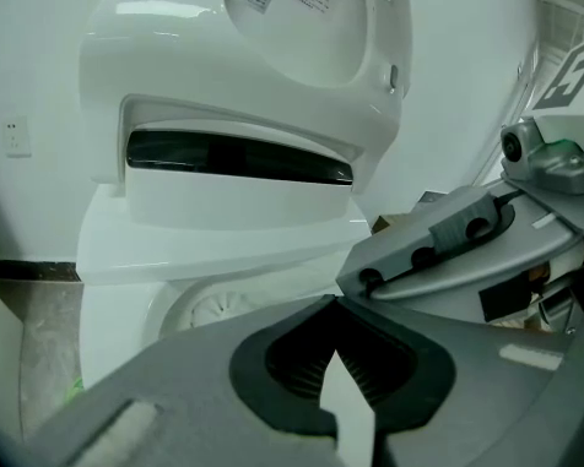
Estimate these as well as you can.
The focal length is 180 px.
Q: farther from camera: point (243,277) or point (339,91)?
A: Point (243,277)
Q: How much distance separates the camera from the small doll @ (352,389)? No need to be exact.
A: Not found
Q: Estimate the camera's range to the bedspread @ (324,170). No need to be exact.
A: Bedspread not found
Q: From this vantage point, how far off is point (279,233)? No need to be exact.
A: 9 in
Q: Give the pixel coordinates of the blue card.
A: Not visible
